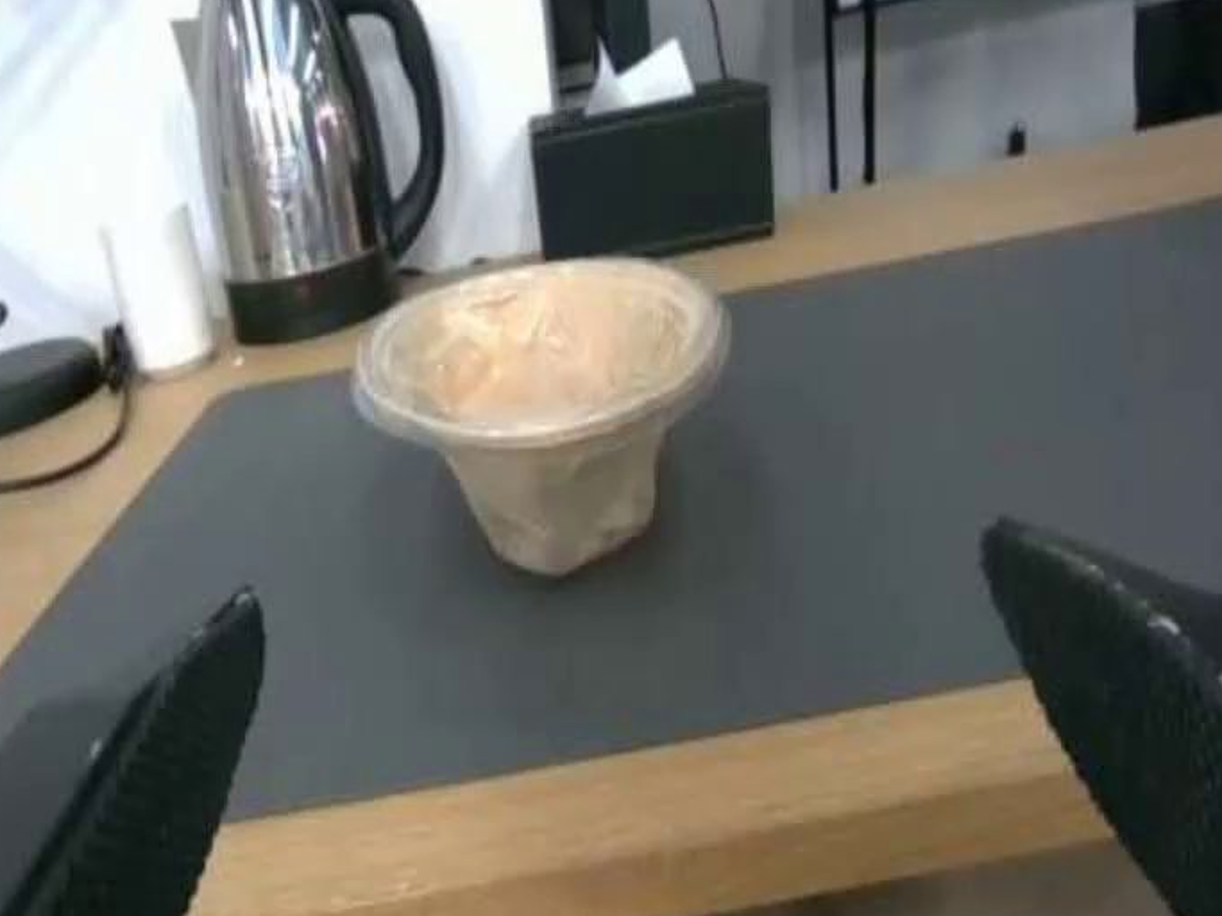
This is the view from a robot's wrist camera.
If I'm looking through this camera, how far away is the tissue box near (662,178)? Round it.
0.73 meters

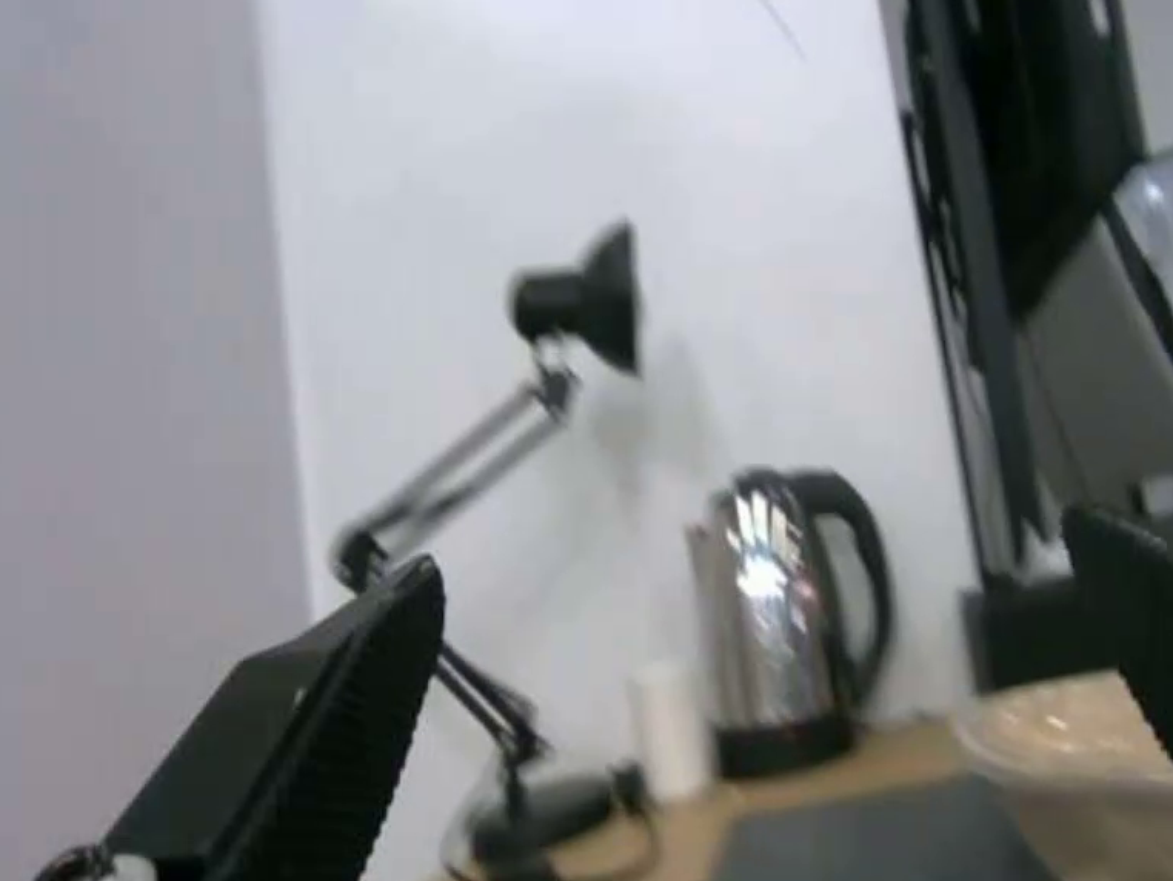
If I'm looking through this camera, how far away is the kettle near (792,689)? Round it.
0.73 meters

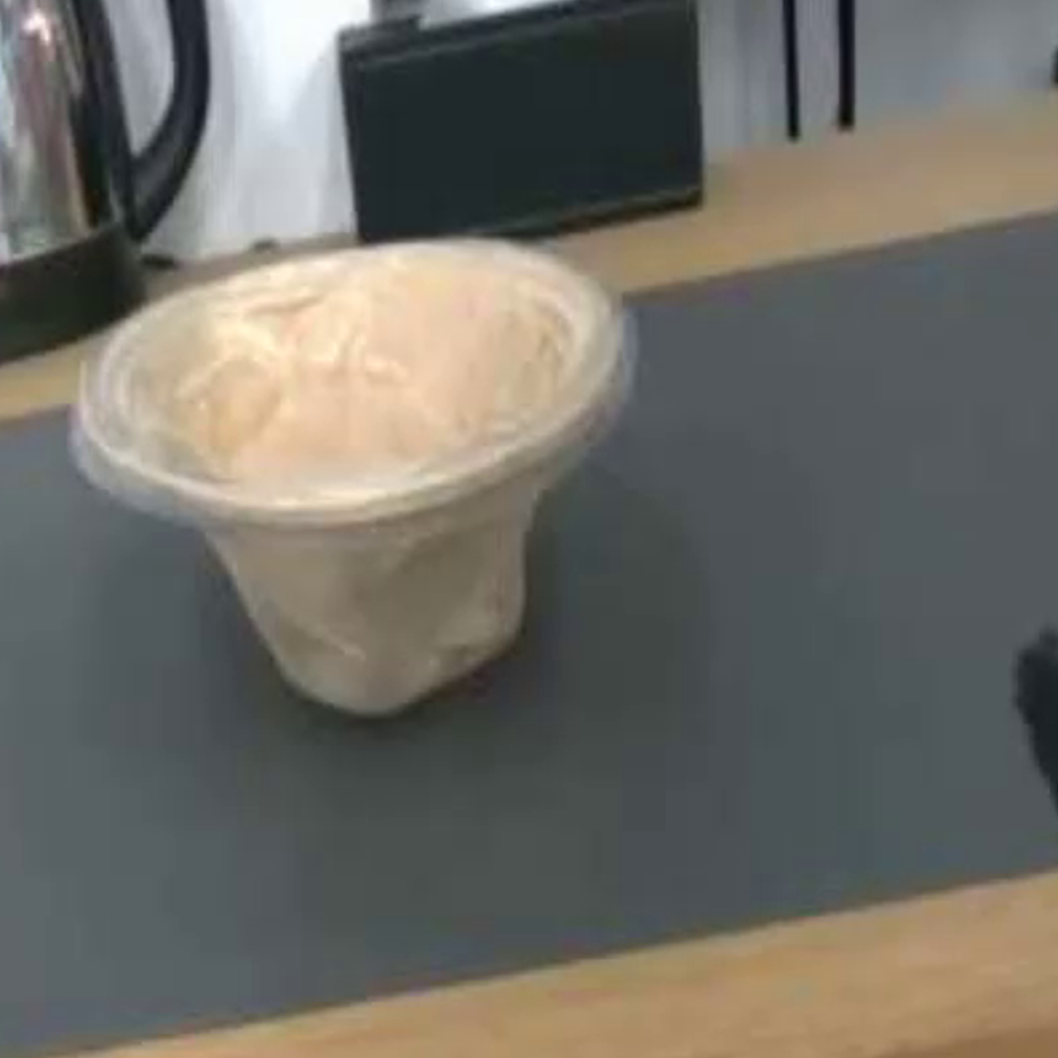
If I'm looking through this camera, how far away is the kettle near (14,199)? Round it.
0.71 meters

